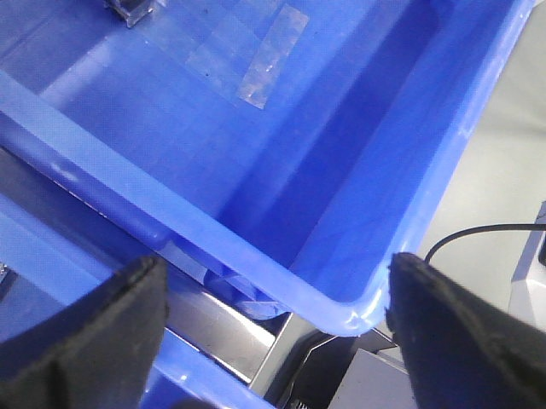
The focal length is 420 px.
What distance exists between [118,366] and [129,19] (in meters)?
0.387

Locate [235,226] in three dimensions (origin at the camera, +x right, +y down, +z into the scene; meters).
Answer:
(-0.035, 0.035, 0.383)

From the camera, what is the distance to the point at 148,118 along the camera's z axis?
393 mm

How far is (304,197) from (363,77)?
0.161 meters

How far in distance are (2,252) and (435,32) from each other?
0.495m

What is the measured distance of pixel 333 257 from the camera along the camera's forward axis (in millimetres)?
299

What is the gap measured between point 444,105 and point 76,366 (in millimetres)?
290

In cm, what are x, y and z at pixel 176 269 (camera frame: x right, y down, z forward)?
(-8.1, 6.9, 35.1)

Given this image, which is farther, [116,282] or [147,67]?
[147,67]

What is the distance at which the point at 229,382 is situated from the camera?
0.192 metres

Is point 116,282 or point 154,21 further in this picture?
point 154,21

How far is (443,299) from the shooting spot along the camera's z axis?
91mm

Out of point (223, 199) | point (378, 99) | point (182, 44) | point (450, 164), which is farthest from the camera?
point (378, 99)

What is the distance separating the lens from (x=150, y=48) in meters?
0.416

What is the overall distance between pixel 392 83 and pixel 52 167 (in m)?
0.372

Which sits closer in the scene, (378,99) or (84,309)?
(84,309)

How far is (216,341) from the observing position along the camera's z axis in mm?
338

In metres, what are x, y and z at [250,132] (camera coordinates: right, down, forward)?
(-0.023, -0.055, 0.416)

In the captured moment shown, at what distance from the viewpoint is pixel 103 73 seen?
395 mm

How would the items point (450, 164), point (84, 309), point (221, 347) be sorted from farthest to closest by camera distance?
point (221, 347) > point (450, 164) > point (84, 309)

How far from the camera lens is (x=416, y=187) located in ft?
0.810

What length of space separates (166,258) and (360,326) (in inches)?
7.66

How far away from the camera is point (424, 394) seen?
102 mm
